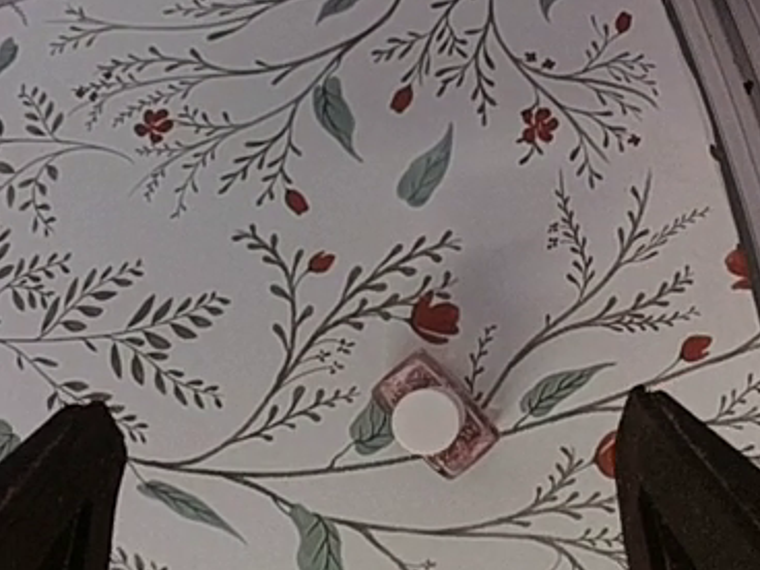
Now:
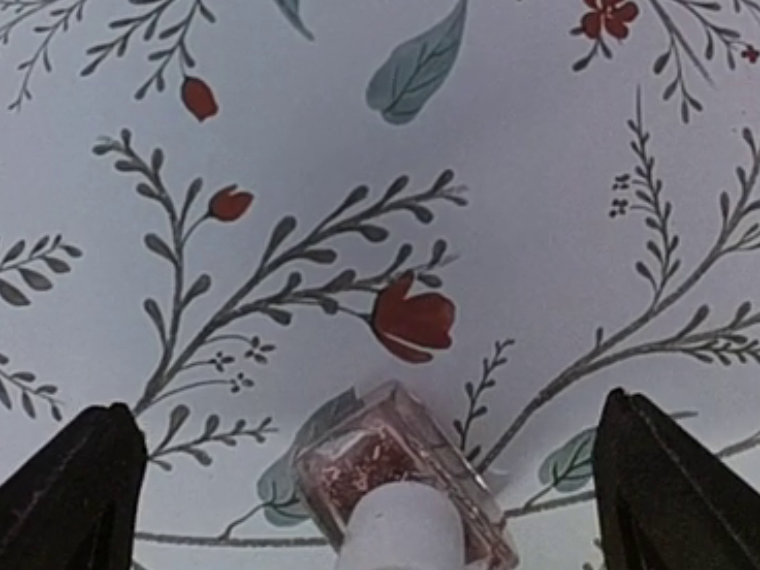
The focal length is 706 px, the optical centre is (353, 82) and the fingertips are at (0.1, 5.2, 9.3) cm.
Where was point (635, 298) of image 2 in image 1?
[567, 295]
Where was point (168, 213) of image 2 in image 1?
[283, 271]
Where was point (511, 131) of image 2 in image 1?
[484, 204]
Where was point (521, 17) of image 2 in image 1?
[485, 136]
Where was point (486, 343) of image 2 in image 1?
[479, 329]
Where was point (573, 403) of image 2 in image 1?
[536, 361]
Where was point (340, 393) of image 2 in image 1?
[395, 366]
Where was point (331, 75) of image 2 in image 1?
[375, 181]
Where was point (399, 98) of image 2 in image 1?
[417, 191]
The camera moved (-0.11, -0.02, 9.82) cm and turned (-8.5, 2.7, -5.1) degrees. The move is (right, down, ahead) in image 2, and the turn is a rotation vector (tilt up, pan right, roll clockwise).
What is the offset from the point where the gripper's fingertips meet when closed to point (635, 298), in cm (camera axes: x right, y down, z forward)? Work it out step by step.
In image 1: (567, 295)
Lens distortion: large, but it has little effect on this depth
Without the rotation = (567, 295) rotated by (8.5, -2.7, 5.1) degrees = (510, 199)
Disparity in x = 510 − 635 = -125 px
Pixels from centre = 510 − 353 = 157 px
Depth = (focal length × move right − pixels from centre × move ahead) / disparity = (706 × (-0.11) − 157 × 9.82) / (-125) = (-77.66 − 1541.74) / (-125) = -1619.4 / (-125) = 13.0 cm
Right of the camera ≈ 5.7 cm
Down from the camera ≈ 4.4 cm
Offset = (right, down, depth) − fingertips = (5.7, 4.4, 13.0) − (0.1, 5.2, 9.3) = (5.6, -0.8, 3.7) cm
Would the fingertips close on that exact spot? no
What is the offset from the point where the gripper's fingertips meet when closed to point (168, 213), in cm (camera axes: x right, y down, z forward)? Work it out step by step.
In image 1: (283, 271)
Lens distortion: small
Without the rotation = (283, 271) rotated by (8.5, -2.7, 5.1) degrees = (240, 155)
Disparity in x = 240 − 168 = 72 px
Pixels from centre = 240 − 353 = -113 px
Depth = (focal length × move right − pixels from centre × move ahead) / disparity = (706 × (-0.11) − (-113) × 9.82) / 72 = (-77.66 − (-1109.66)) / 72 = 1032 / 72 = 14.3 cm
Right of the camera ≈ -3.9 cm
Down from the camera ≈ 2.8 cm
Offset = (right, down, depth) − fingertips = (-3.9, 2.8, 14.3) − (0.1, 5.2, 9.3) = (-4.0, -2.4, 5.0) cm
Would the fingertips close on that exact spot? no
